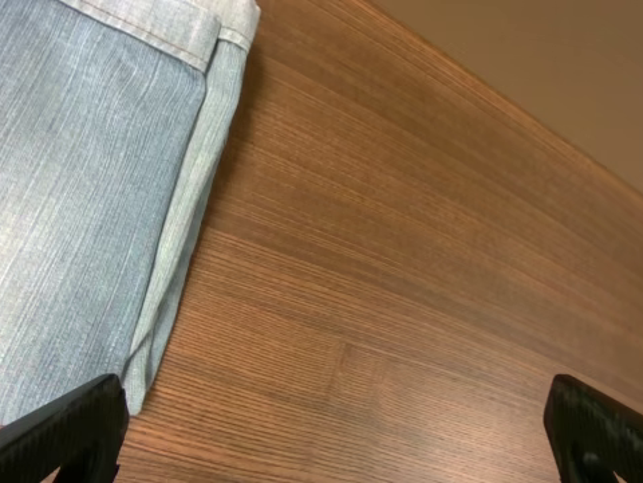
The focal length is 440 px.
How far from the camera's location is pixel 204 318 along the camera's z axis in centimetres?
27.4

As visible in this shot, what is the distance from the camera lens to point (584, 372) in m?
0.396

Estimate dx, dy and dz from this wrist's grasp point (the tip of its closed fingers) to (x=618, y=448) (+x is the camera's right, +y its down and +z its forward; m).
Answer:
(0.046, 0.000, -0.026)

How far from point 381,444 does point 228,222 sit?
188mm

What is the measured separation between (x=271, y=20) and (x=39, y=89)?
17.0 cm

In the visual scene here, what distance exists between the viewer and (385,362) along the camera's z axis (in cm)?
31.7

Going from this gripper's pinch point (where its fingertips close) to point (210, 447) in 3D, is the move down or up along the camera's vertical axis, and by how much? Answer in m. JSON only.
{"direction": "down", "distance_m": 0.089}

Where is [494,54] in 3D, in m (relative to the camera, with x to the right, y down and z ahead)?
(0.152, -0.164, 0.374)

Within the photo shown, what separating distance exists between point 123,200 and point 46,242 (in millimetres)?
44

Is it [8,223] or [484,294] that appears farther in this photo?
[484,294]

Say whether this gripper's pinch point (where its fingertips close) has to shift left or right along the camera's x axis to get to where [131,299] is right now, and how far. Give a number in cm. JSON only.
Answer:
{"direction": "left", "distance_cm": 10.6}

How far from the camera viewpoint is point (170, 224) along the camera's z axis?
9.80 inches

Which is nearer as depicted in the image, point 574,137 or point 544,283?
point 544,283

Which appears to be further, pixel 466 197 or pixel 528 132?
pixel 528 132

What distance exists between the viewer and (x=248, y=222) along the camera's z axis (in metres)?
0.297

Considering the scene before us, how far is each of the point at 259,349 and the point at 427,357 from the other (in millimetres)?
133

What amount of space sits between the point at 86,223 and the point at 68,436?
18.9 cm

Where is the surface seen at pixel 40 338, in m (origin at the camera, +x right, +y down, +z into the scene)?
(-0.141, 0.049, 0.223)

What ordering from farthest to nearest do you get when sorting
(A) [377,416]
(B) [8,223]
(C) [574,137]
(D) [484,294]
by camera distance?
(C) [574,137] → (D) [484,294] → (A) [377,416] → (B) [8,223]

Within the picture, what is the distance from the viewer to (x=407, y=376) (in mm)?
322

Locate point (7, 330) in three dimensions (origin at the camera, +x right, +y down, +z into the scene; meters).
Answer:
(-0.155, 0.044, 0.220)

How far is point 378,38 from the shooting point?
37.0 cm

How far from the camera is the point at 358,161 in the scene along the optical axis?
0.339 m

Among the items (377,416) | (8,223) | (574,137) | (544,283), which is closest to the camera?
(8,223)

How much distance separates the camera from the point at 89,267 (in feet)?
0.778

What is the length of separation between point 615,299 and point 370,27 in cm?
36.2

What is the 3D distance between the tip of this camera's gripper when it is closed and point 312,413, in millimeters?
211
